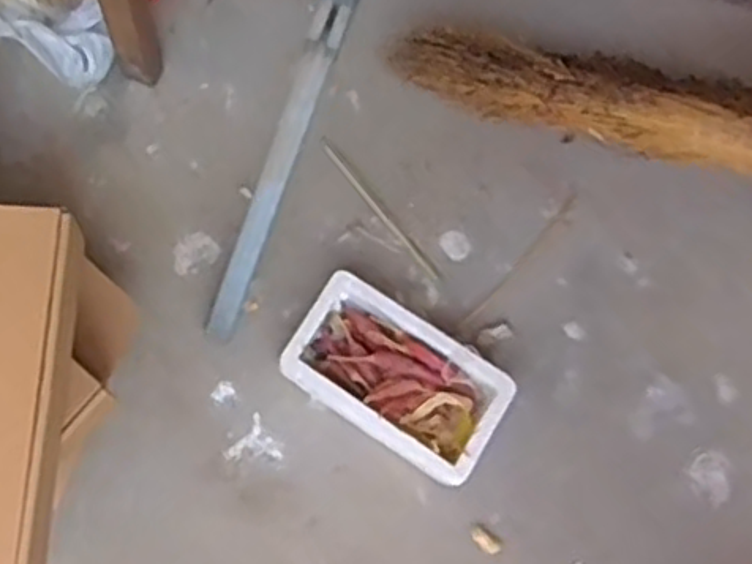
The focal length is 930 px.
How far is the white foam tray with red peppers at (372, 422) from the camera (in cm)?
87.9
